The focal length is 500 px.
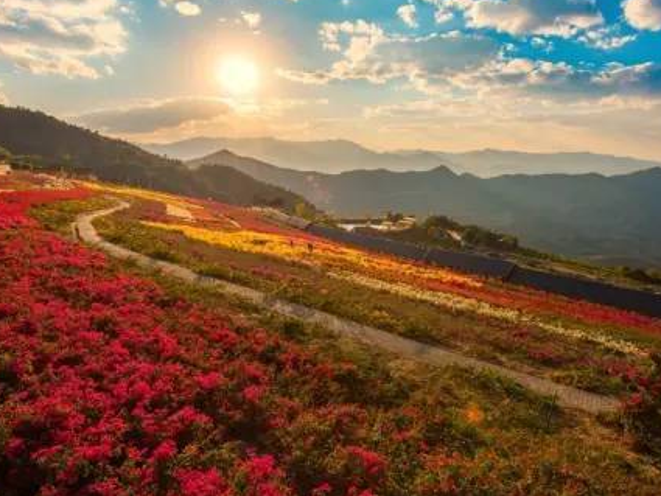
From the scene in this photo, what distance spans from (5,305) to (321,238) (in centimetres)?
5720

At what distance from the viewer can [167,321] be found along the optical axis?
71.5 feet

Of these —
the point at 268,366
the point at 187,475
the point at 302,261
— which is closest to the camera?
the point at 187,475

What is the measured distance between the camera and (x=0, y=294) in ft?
67.5

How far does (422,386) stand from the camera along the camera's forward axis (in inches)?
763

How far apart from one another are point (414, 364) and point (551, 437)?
262 inches

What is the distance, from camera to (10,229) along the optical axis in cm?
3320

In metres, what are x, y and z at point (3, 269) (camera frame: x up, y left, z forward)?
(-1.06, 15.41, 23.69)

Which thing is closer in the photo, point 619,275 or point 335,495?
point 335,495

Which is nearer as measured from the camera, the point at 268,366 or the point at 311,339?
the point at 268,366

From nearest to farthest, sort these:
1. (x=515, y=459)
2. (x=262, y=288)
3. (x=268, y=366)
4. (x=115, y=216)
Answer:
(x=515, y=459) < (x=268, y=366) < (x=262, y=288) < (x=115, y=216)

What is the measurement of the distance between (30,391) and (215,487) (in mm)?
6684

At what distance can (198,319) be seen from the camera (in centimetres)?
2264

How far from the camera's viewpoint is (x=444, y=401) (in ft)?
59.5

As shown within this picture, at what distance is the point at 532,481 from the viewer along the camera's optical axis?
43.7 ft

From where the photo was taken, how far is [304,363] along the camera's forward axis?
19808 mm

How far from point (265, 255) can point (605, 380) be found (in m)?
29.9

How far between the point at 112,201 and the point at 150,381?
62.8 metres

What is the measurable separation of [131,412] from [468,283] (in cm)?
3734

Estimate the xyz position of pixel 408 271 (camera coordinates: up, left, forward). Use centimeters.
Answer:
(-236, -764, 4946)

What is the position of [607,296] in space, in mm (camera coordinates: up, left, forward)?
(-4513, -25551, 46504)

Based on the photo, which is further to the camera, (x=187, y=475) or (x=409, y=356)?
(x=409, y=356)

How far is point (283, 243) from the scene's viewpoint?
5508cm
